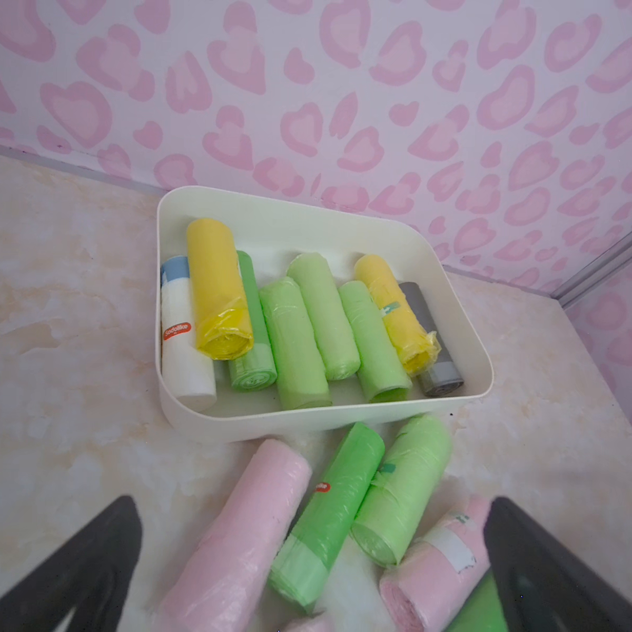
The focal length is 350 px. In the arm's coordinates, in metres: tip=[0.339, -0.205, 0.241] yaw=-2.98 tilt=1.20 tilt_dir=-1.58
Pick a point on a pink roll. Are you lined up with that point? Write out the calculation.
Pink roll: pixel (232, 541)
Where the gripper would land, going straight down: (202, 582)
Error right in the image ≈ 0.017 m
Error up in the image ≈ 0.023 m
Image right, in the arm's axes = (cos(yaw), sin(yaw)) = (cos(-2.98), sin(-2.98)) = (-0.987, -0.161)
Image up, in the arm's axes = (-sin(yaw), cos(yaw)) = (0.161, -0.987)
Move = error right · image right + error up · image up = 0.017 · (-0.987, -0.161) + 0.023 · (0.161, -0.987) = (-0.013, -0.025) m
Goal = tip + move = (0.339, -0.205) + (-0.013, -0.025) = (0.326, -0.230) m
Length of the move = √((-0.013)² + (-0.025)²) = 0.028 m
Lined up (within 0.02 m)? 0.028 ≥ 0.02, so no
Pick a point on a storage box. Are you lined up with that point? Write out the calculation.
Storage box: pixel (310, 423)
Where the gripper would land, going straight down: (202, 582)
Error right in the image ≈ 0.075 m
Error up in the image ≈ 0.111 m
Image right, in the arm's axes = (cos(yaw), sin(yaw)) = (cos(-2.98), sin(-2.98)) = (-0.987, -0.161)
Image up, in the arm's axes = (-sin(yaw), cos(yaw)) = (0.161, -0.987)
Move = error right · image right + error up · image up = 0.075 · (-0.987, -0.161) + 0.111 · (0.161, -0.987) = (-0.056, -0.122) m
Goal = tip + move = (0.339, -0.205) + (-0.056, -0.122) = (0.283, -0.327) m
Length of the move = √((-0.056)² + (-0.122)²) = 0.134 m
Lined up (within 0.02 m)? 0.134 ≥ 0.02, so no
